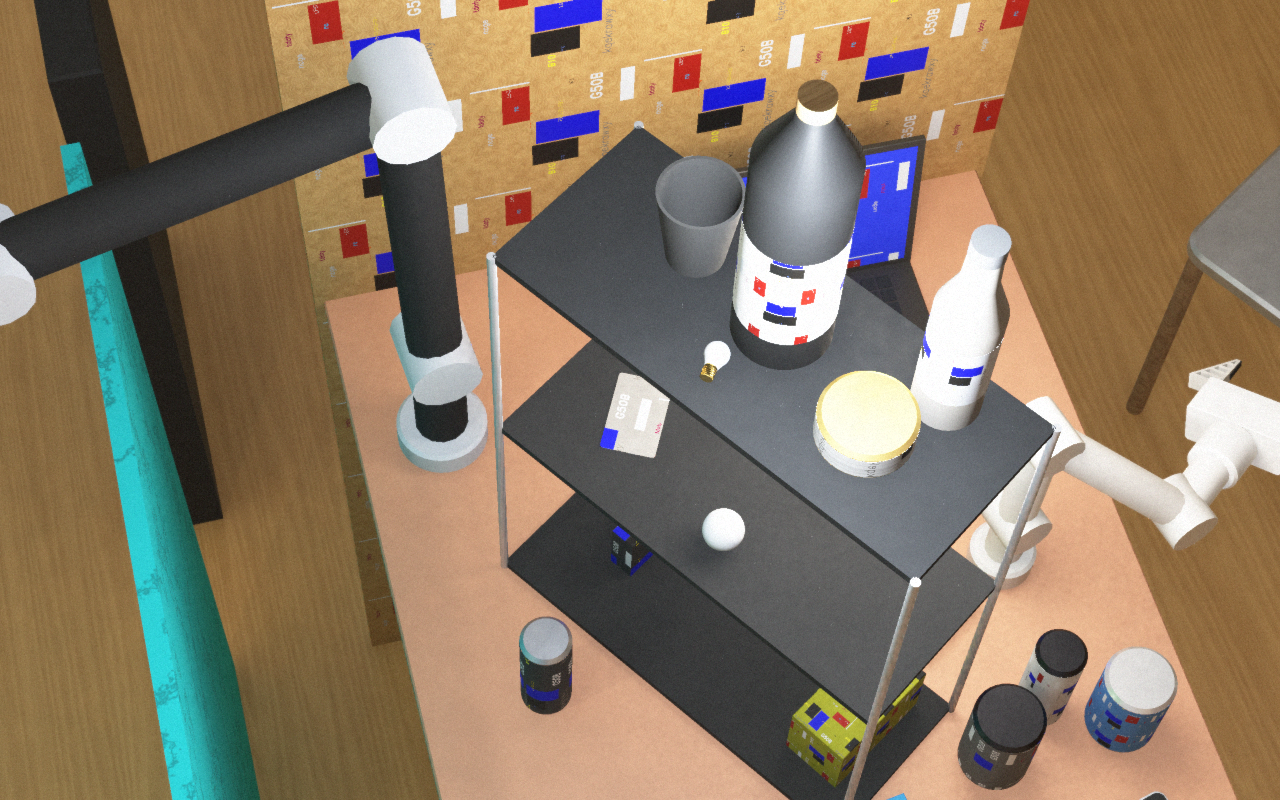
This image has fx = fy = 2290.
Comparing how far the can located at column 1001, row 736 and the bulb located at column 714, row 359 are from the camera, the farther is the can.
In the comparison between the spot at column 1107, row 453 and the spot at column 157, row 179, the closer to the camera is the spot at column 157, row 179.
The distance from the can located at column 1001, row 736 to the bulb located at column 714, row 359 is 60 centimetres.
